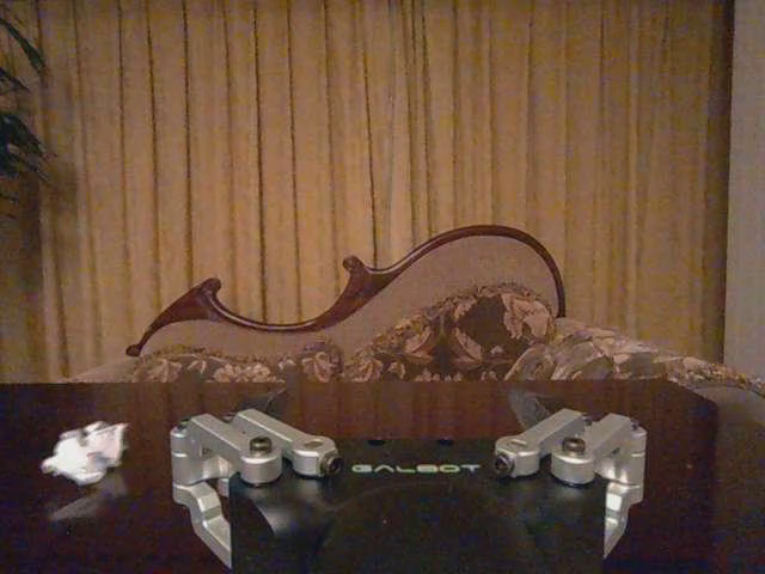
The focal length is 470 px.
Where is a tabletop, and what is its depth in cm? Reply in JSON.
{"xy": [144, 408], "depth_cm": 53.8}
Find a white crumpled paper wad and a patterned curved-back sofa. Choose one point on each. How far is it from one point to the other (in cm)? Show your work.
White crumpled paper wad: at (84, 452), depth ≈ 36.7 cm
Patterned curved-back sofa: at (454, 336), depth ≈ 152.4 cm
Gap in the image plane ≈ 48.5 cm
Depth gap = 152.4 − 36.7 = 115.7 cm
Distance = √(gap in the image plane² + depth gap²) = √(48.5² + 115.7²) = 125.5 cm
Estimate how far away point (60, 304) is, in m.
2.372
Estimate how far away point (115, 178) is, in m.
2.324
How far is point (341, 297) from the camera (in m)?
1.840
